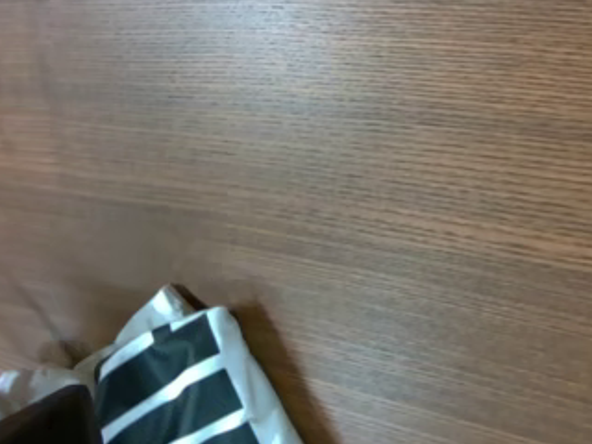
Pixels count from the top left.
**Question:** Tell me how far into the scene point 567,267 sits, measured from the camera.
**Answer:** ~224 millimeters

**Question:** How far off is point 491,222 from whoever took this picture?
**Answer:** ~236 millimeters

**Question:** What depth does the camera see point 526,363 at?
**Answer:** ~245 millimeters

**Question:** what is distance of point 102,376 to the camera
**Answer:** ~323 millimeters

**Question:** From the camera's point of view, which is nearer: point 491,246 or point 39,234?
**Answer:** point 491,246

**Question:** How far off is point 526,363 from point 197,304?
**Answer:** ~171 millimeters

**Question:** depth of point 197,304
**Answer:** ~330 millimeters

